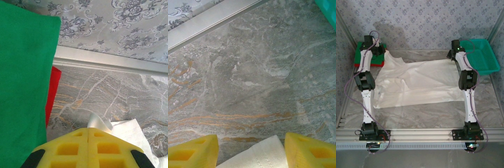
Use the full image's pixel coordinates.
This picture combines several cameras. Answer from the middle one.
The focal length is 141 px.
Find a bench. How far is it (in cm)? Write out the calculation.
Location: (253, 72)
Endpoints: (243, 15), (251, 145)
Apparent span = sqrt((251 - 243)**2 + (145 - 15)**2) = 130 px
True span ~ 11.3 cm
Distance = focal length * true span / apparent span = 141 * 11.3 / 130 = 12.3 cm
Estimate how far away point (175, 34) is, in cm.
14.6
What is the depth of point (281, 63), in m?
0.114
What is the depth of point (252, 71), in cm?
11.8
